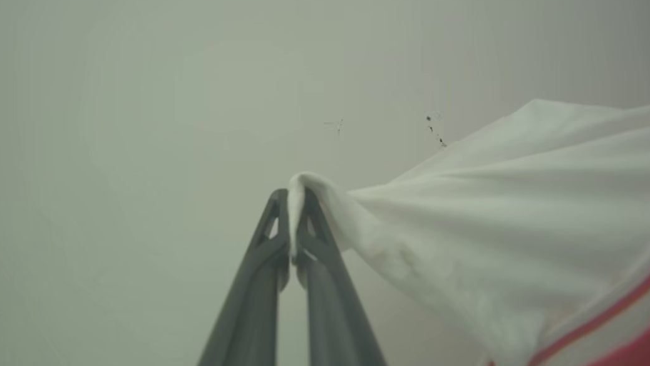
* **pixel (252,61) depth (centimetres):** 42.8
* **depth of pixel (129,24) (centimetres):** 40.2
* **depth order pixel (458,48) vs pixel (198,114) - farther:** pixel (458,48)
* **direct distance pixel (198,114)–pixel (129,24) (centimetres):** 16.6
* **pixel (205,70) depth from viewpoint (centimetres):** 41.3
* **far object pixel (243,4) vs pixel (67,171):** pixel (243,4)
